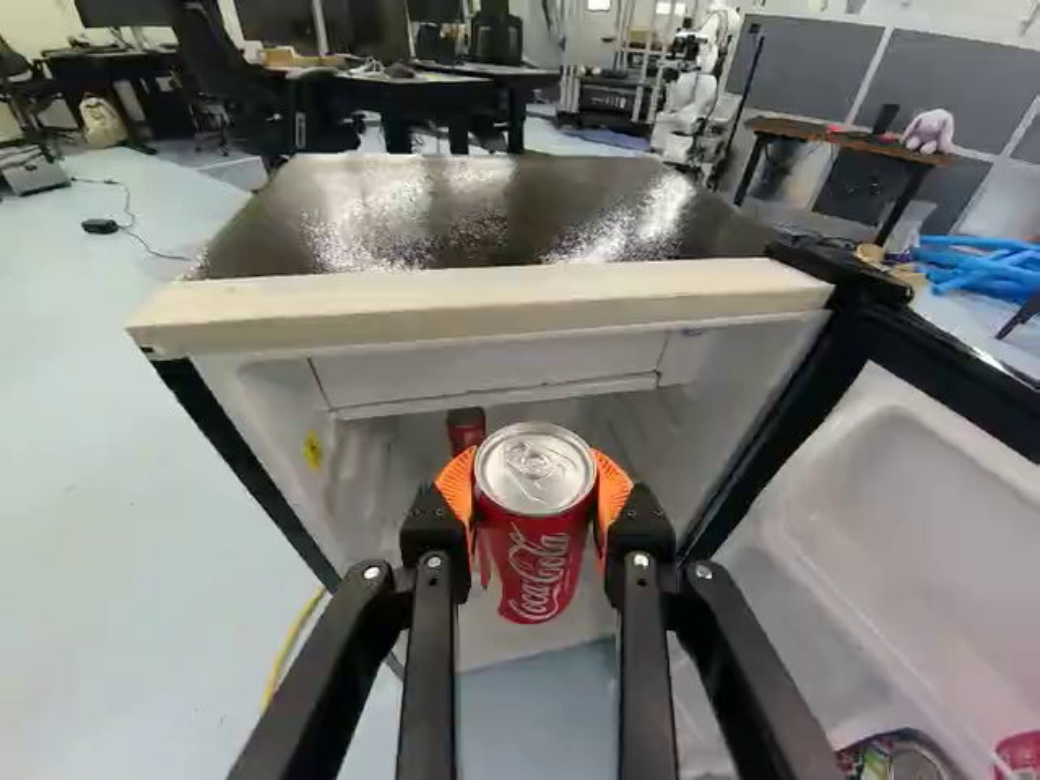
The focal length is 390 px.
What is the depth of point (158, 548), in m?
0.886
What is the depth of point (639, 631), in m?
0.105
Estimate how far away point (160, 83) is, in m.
3.587
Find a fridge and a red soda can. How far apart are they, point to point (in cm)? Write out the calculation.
Fridge: pixel (824, 446), depth ≈ 26.4 cm
Red soda can: pixel (532, 467), depth ≈ 15.6 cm
Offset across the image ≈ 19.9 cm
Depth offset = 26.4 − 15.6 = 10.8 cm
Total distance = √(offset across the image² + depth offset²) = √(19.9² + 10.8²) = 22.6 cm
